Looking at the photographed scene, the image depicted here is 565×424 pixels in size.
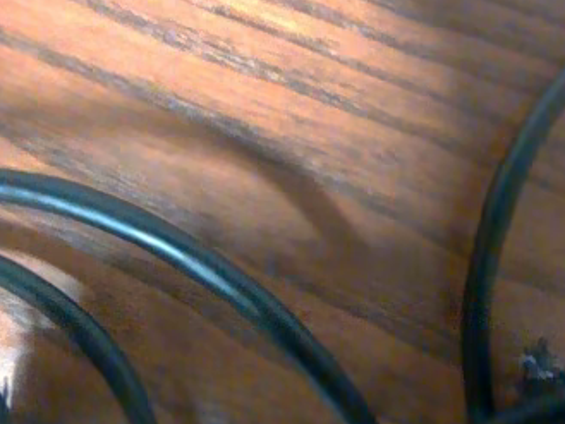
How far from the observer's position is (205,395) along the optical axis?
99 millimetres

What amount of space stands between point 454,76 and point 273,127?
1.34 inches

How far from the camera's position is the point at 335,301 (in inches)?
3.95

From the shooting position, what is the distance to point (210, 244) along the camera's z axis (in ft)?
0.329

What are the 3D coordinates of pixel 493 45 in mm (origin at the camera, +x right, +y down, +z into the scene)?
(38, -30, 104)

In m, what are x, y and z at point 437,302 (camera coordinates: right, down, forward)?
(0.027, 0.016, 0.101)

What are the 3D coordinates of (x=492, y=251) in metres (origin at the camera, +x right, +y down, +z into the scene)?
(0.037, 0.007, 0.100)

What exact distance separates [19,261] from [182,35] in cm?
5.1

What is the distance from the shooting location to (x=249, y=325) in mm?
100

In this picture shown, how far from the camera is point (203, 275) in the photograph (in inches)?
3.70

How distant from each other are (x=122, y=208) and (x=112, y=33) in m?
0.033

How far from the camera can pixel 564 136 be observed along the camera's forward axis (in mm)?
103

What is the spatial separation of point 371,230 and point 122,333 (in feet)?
0.160

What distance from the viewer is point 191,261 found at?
94 mm

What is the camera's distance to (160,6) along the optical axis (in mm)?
103

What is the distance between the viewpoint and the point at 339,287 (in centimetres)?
10.1
